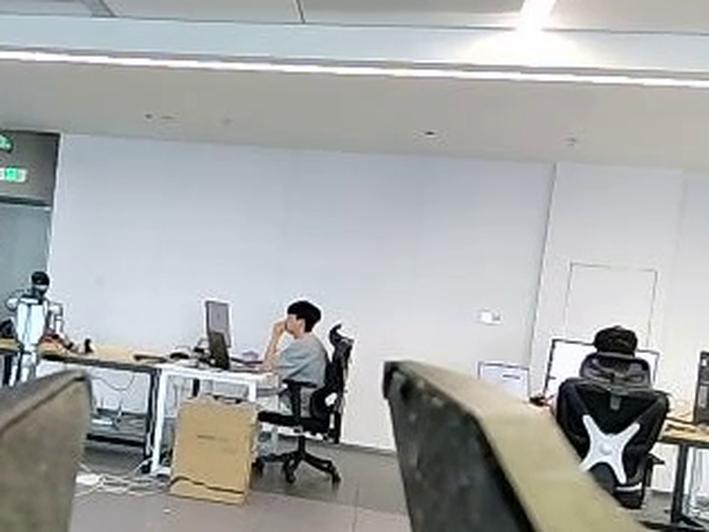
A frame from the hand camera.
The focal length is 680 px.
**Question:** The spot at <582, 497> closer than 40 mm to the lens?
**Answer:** no

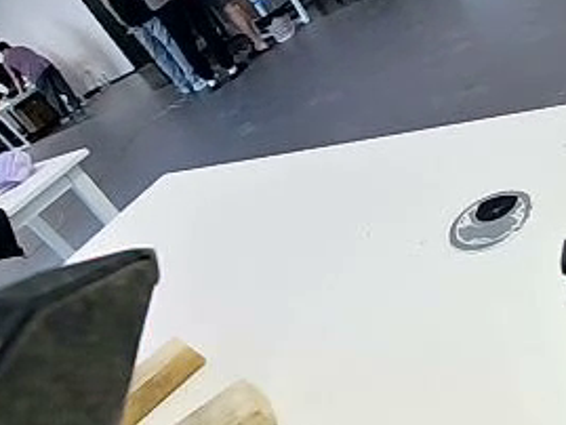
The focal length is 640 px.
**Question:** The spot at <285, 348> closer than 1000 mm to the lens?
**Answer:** yes

